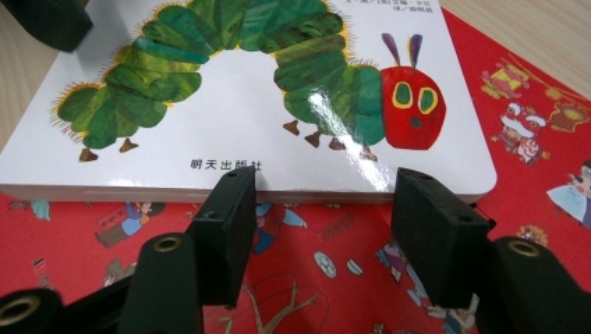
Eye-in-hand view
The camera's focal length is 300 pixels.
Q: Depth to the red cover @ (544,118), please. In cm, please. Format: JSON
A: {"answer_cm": 13.2}
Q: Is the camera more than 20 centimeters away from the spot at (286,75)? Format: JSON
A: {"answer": false}
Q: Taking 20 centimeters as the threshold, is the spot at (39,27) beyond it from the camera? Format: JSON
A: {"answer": false}
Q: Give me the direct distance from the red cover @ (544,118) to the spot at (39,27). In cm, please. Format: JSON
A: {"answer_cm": 19.8}
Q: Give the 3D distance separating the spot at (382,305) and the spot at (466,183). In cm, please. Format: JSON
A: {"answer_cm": 4.8}
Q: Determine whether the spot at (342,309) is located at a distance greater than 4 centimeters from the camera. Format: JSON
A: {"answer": true}
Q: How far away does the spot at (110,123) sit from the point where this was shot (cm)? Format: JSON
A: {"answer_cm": 10.4}
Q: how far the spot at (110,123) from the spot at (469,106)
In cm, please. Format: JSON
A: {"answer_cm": 12.9}
